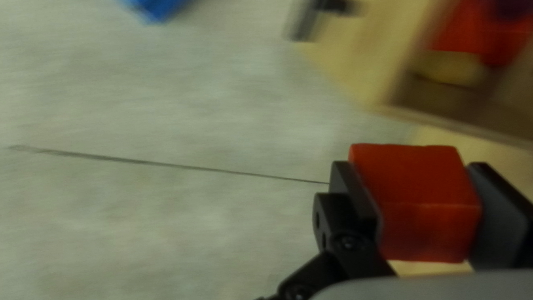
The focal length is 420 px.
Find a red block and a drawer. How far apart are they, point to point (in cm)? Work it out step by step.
Red block: pixel (416, 200), depth ≈ 13.3 cm
Drawer: pixel (364, 48), depth ≈ 23.4 cm
Gap across the image ≈ 8.0 cm
Depth gap = 23.4 - 13.3 = 10.1 cm
Straight-line distance = sqrt(gap across the image^2 + depth gap^2) = sqrt(8.0^2 + 10.1^2) = 12.9 cm
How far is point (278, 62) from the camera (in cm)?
34.5
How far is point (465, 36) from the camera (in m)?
0.310
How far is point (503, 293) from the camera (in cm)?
7.7
